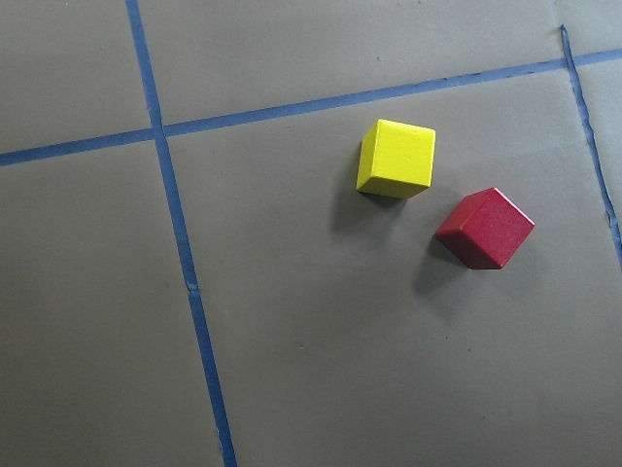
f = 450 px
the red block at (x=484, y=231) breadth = 6.6 centimeters
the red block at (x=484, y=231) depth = 36.3 centimeters
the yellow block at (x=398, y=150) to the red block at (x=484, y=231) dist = 9.5 centimeters
